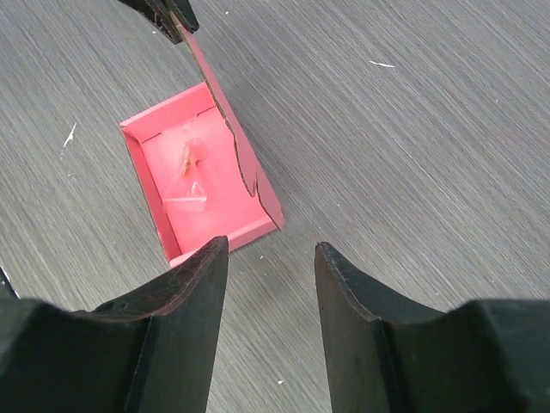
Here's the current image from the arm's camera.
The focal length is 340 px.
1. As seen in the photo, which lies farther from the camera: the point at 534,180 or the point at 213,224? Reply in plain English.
The point at 534,180 sits farther back.
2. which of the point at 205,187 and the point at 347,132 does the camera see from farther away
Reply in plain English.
The point at 347,132 is further away.
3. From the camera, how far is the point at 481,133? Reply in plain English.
It's about 304mm away.
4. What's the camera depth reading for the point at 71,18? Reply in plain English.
It's 320mm away.
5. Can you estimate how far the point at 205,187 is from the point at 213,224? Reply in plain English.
They're about 31mm apart.
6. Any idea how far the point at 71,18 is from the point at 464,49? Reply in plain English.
It's about 381mm.
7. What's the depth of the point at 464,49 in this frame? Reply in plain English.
Estimated at 324mm.
